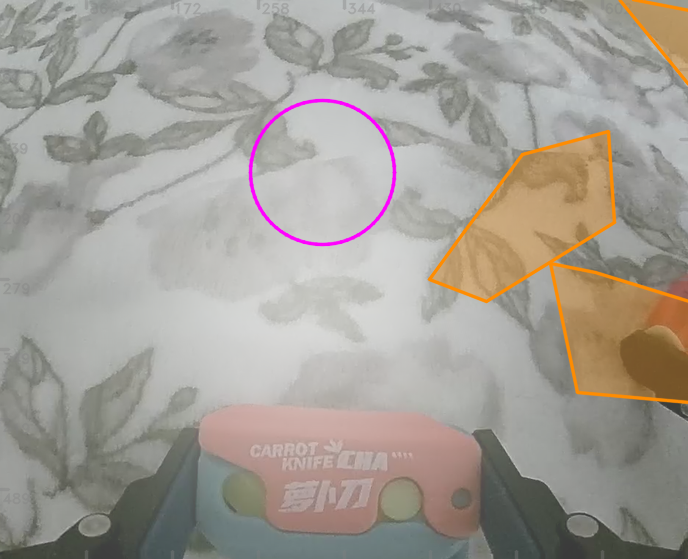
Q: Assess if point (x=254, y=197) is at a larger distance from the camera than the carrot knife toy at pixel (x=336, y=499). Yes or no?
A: yes
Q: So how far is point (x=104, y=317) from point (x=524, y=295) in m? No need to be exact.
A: 0.14 metres
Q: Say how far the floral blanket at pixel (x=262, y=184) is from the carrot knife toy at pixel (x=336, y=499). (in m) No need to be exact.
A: 0.10 metres
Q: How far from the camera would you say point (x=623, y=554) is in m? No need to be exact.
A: 0.06 metres
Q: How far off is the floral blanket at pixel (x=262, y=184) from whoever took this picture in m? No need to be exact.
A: 0.14 metres
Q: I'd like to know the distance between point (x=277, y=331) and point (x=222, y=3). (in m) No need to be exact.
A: 0.19 metres
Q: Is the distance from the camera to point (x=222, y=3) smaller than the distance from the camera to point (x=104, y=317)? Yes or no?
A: no
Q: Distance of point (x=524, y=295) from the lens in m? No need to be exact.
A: 0.14 metres
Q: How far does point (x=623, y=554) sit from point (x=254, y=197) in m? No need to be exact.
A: 0.14 metres
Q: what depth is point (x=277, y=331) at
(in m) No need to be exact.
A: 0.13 metres
